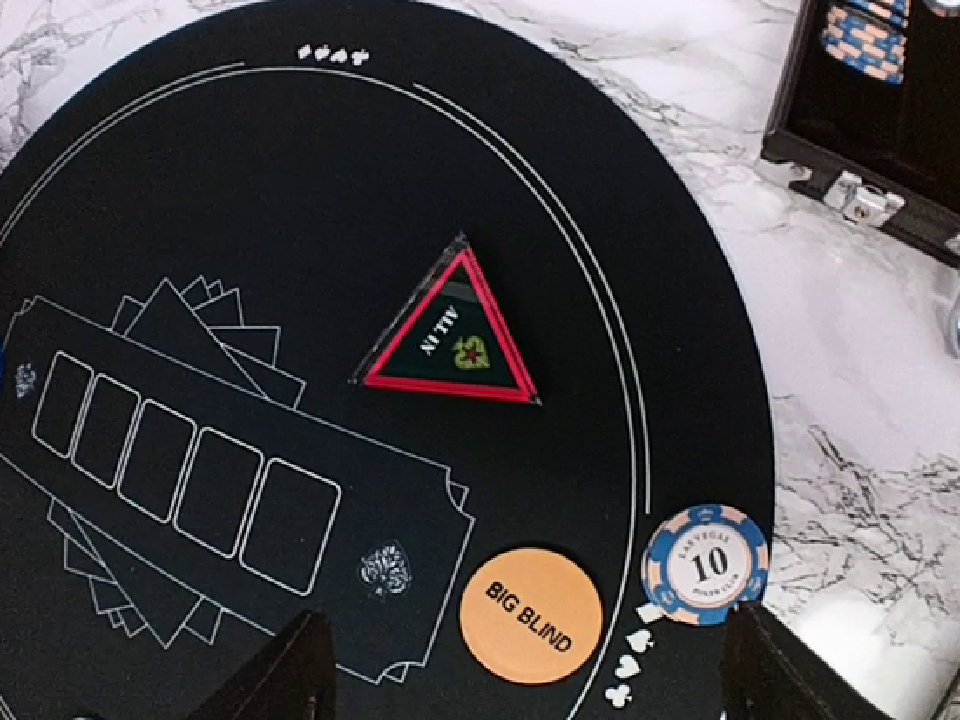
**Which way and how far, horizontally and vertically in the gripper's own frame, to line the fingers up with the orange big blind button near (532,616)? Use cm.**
0.2 cm right, then 8.1 cm down

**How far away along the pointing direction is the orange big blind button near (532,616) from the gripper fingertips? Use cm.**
~6.9 cm

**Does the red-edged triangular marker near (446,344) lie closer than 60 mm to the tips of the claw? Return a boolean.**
false

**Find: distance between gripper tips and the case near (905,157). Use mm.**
~202 mm

